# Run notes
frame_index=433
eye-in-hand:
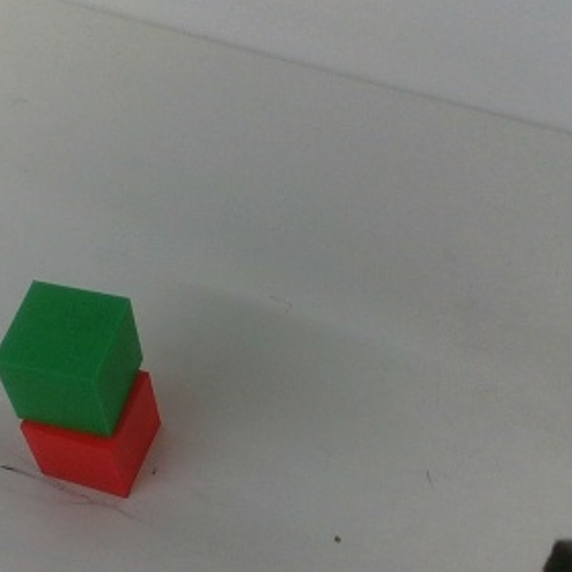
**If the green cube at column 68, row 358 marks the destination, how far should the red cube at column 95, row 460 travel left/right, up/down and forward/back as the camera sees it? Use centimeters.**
0.7 cm to the left / 5.1 cm up / 4.8 cm back.

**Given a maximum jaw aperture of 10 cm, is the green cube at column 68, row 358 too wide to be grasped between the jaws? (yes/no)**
No.

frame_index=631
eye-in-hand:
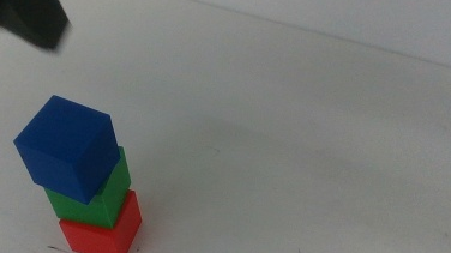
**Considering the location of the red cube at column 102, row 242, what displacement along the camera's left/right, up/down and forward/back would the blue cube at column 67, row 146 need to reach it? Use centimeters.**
1.4 cm to the right / 7.5 cm down / 8.4 cm forward.

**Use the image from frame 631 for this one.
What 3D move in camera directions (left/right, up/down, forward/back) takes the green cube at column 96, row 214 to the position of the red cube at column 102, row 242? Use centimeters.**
0.1 cm to the right / 2.6 cm down / 2.9 cm forward.

